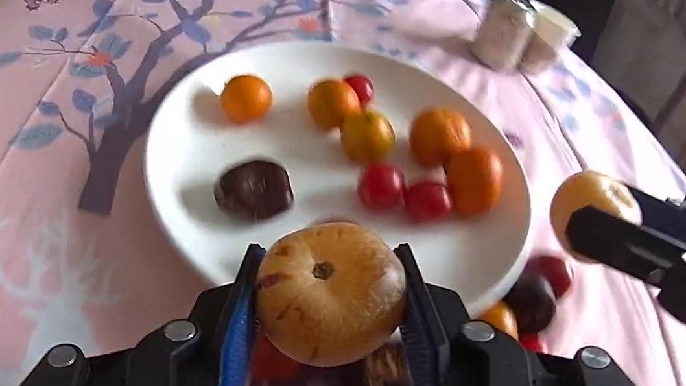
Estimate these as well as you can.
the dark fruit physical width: 4.4 cm
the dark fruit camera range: 22.0 cm
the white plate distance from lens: 23.9 cm
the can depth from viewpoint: 42.4 cm
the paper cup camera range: 42.7 cm
